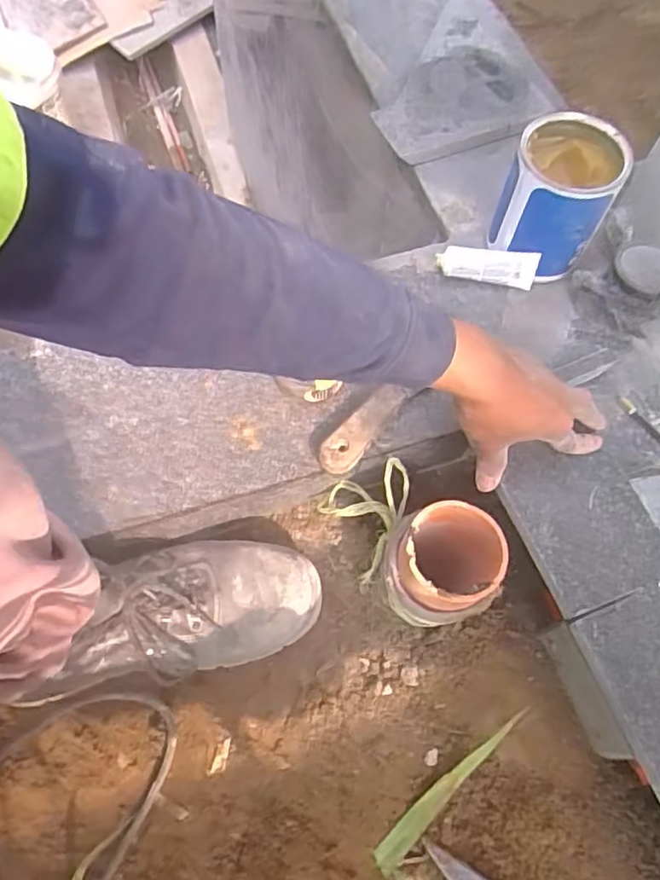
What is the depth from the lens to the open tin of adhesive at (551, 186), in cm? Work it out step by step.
Opposite edges: (622, 134), (534, 281)
Actual span across the view ≈ 16.9 cm
Span in the image = √((622 − 534)² + (281 − 134)²) = 171 px
Focal length ≈ 610 px
Distance = focal length × actual span ÷ span in the image = 610 × 16.9 ÷ 171 = 60.3 cm
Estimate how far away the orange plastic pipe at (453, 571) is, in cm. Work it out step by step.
Opposite edges: (446, 500), (446, 625)
Actual span across the view ≈ 11.0 cm
Span in the image = 625 − 500 = 125 px
Distance = focal length × actual span ÷ span in the image = 610 × 11.0 ÷ 125 = 53.7 cm
